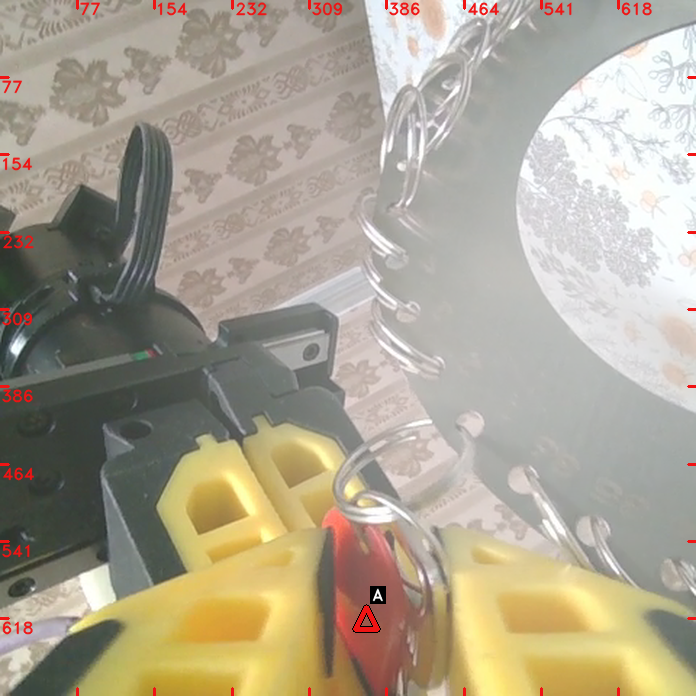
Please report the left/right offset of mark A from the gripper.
Measured left/right from the fingertips, mark A sits 0.3 cm to the left.
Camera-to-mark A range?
From where the picture was taken, mark A is about 9.2 cm away.
